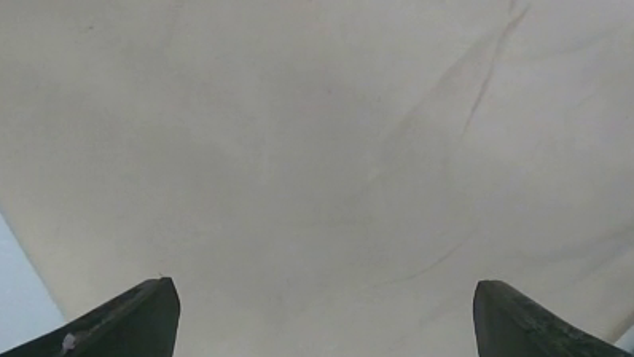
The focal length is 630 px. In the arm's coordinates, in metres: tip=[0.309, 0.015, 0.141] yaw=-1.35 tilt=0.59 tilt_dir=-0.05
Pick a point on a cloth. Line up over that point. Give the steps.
Cloth: at (551, 66)
Spot straight below the gripper: (281, 167)
Gap right in the picture ≈ 0.120 m
Gap up in the picture ≈ 0.041 m
Picture right, in the arm's axes = (cos(yaw), sin(yaw)) = (cos(-1.35), sin(-1.35)) = (0.219, -0.976)
Picture up, in the arm's axes = (-sin(yaw), cos(yaw)) = (0.976, 0.219)
Move = gap right × picture right + gap up × picture up = 0.120 × (0.219, -0.976) + 0.041 × (0.976, 0.219) = (0.066, -0.108) m
Goal = tip + move = (0.309, 0.015) + (0.066, -0.108) = (0.375, -0.093) m
Length of the move = √(0.066² + (-0.108)²) = 0.127 m
Lined up already (within 0.02 m)? 0.127 ≥ 0.02, so no
